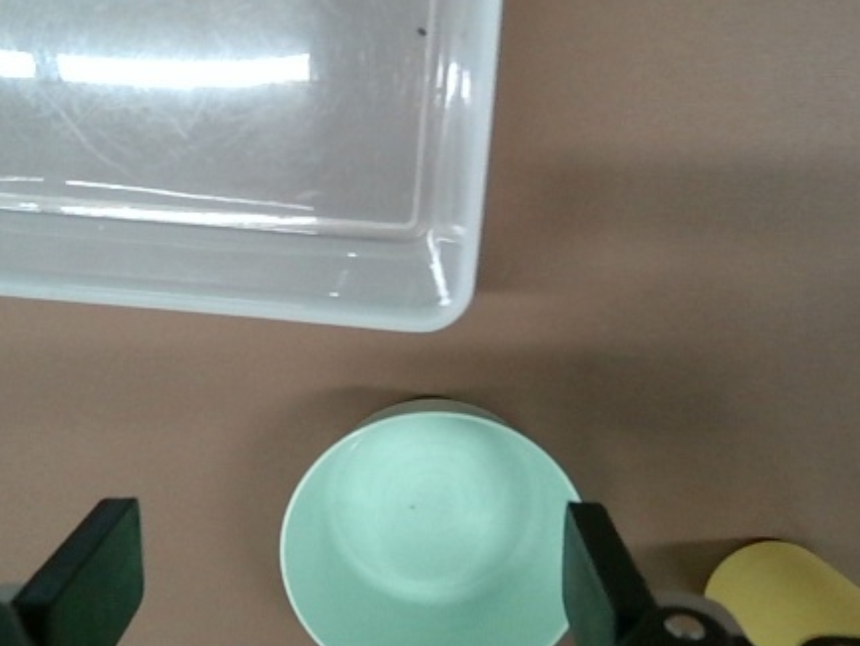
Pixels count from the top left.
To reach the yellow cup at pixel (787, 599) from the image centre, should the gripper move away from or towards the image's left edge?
away from

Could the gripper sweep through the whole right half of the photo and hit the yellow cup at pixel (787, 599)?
yes

